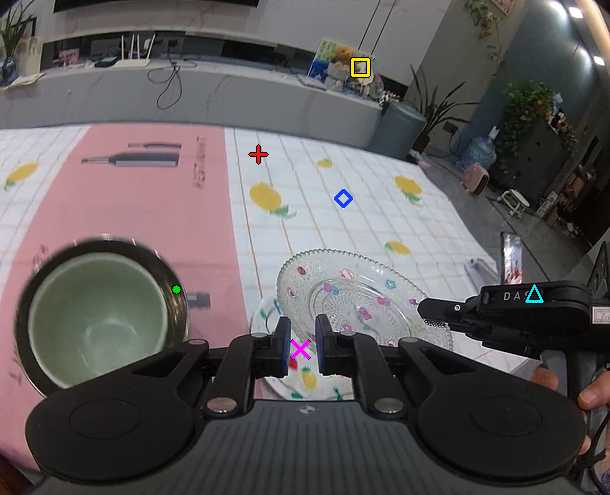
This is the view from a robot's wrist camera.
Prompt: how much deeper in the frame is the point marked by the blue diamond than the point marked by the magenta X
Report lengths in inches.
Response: 8.5 in

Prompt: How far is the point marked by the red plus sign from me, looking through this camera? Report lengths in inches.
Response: 19.7 in

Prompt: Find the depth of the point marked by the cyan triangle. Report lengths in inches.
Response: 5.5 in

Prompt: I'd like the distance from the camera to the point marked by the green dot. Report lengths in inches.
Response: 6.7 in

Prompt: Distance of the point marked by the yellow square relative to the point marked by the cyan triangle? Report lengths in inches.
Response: 71.6 in

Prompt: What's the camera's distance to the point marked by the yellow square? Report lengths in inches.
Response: 58.6 in

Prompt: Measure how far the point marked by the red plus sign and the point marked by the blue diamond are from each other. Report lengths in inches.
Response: 7.0 in

